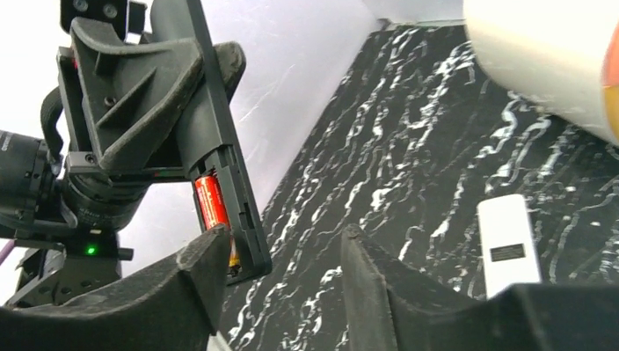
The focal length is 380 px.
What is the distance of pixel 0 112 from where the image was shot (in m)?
0.530

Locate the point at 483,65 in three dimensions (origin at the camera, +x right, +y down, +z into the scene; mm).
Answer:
(199, -126, 443)

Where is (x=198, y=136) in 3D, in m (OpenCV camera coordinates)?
(-0.049, -0.017, 0.168)

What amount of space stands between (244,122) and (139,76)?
1.855 ft

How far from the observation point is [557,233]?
16.58 inches

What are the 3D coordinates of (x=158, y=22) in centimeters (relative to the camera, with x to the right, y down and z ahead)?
(-7.6, -7.7, 19.2)

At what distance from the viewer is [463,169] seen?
53.9 cm

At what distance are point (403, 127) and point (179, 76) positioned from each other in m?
0.538

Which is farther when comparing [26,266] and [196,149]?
[26,266]

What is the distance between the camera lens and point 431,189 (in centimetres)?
55.7

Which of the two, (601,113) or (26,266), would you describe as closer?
(26,266)

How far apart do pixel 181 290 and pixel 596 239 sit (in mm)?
452

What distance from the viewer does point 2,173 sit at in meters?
0.236

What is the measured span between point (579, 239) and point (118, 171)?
447mm

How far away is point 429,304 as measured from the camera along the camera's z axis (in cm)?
6.8

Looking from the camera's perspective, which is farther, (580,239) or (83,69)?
(580,239)

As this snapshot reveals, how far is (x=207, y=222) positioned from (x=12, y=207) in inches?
6.74

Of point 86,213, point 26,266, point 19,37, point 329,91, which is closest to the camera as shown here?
point 86,213

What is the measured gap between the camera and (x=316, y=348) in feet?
1.813

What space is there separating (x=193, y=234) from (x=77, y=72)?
1.843ft

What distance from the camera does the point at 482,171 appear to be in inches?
20.39

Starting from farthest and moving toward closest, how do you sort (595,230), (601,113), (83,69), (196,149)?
(595,230), (601,113), (83,69), (196,149)

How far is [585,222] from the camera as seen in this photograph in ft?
1.346
